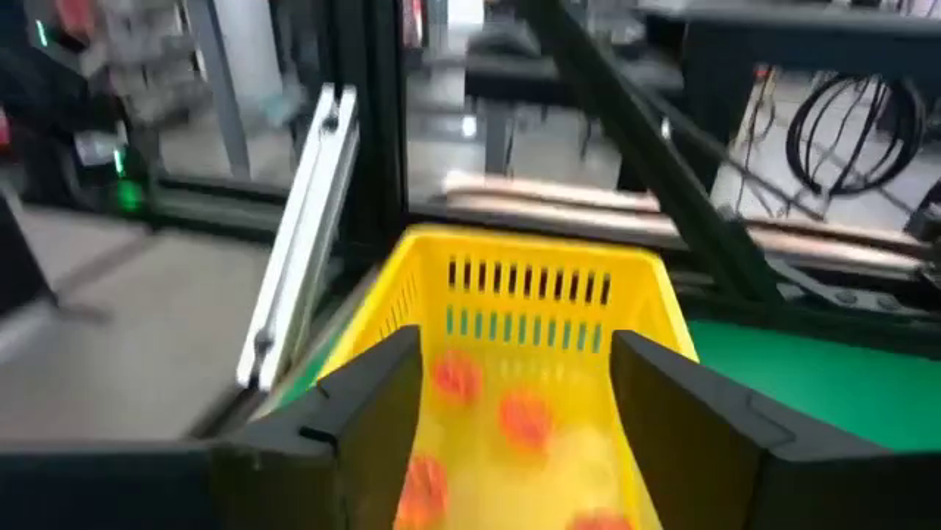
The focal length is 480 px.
the yellow tray at <537, 280> approach-axis distance ahead of gripper (metres):
0.099
the yellow tray at <537, 280> left/right of gripper:
right
